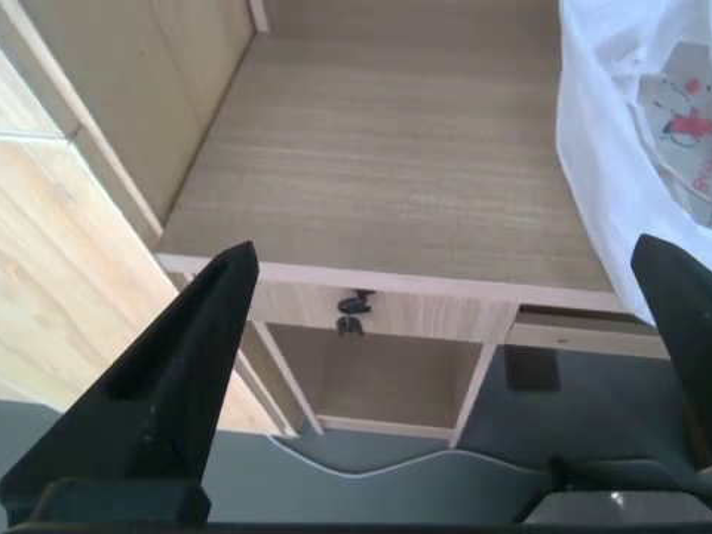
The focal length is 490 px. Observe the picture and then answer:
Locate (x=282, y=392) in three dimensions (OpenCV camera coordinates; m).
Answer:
(-0.127, 0.221, 0.867)

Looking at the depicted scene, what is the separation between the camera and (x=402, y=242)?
0.415 m

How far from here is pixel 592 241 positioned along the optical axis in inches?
15.65

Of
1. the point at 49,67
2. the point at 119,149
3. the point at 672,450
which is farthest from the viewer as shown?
the point at 672,450

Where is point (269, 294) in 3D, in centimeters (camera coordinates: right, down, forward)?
(-8.3, 2.8, 48.5)

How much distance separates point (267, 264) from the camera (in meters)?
0.412

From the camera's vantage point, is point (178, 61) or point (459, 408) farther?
point (459, 408)

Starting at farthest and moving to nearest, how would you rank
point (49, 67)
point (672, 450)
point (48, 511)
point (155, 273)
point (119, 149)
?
1. point (672, 450)
2. point (155, 273)
3. point (119, 149)
4. point (49, 67)
5. point (48, 511)

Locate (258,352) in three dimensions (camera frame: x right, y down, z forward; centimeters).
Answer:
(-13.9, 12.5, 72.1)

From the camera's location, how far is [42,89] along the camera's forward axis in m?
0.318

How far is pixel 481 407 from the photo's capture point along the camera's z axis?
1.031m

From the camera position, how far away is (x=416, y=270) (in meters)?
0.397

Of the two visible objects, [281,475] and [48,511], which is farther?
[281,475]

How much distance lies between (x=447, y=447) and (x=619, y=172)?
787 mm

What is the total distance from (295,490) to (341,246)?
0.722 m

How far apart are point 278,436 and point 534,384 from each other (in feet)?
1.839

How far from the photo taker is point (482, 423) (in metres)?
1.010

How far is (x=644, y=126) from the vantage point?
47.5 centimetres

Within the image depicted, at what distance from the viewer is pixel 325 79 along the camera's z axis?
1.782ft

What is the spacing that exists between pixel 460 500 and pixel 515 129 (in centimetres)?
74.0

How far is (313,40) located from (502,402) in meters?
0.803

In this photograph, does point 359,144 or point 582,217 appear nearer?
point 582,217

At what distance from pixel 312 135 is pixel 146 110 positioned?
0.495 feet
